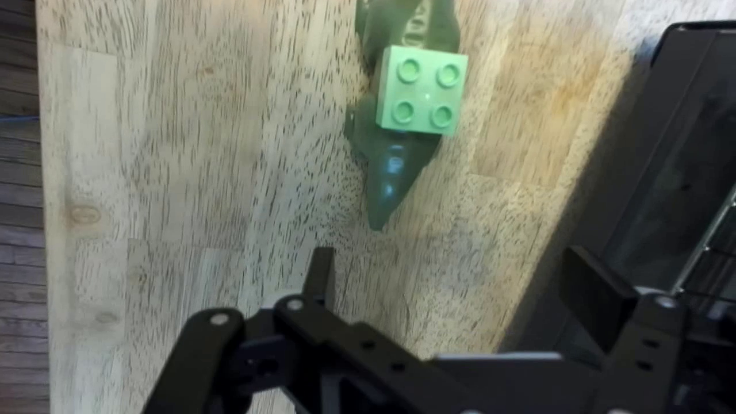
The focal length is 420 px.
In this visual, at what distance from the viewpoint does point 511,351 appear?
32.9 centimetres

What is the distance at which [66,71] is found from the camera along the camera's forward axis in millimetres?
206

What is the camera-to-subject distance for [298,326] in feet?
0.344

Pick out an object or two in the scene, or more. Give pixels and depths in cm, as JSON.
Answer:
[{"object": "green toy dinosaur", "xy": [397, 167], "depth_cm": 20.6}, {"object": "black toaster oven", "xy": [632, 190], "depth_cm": 23.8}, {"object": "light green block", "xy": [422, 88], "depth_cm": 16.8}]

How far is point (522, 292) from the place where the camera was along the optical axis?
1.020ft

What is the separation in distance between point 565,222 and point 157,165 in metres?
0.262

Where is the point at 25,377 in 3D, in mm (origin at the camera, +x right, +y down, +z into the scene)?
(-1049, 509, 1281)

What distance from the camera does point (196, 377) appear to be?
0.286 feet

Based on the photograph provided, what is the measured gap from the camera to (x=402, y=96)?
168 mm

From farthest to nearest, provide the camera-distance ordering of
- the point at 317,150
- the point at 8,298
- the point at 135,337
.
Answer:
the point at 8,298 > the point at 135,337 > the point at 317,150

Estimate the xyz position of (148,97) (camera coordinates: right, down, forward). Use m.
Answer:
(-0.114, -0.058, 0.216)

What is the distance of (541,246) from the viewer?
11.76 inches

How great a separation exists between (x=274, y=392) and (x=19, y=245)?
47.24 inches

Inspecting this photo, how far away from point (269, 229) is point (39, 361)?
4.754 ft

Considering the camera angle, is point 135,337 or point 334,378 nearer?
point 334,378

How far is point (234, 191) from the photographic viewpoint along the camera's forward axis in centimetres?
24.3

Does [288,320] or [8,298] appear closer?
[288,320]
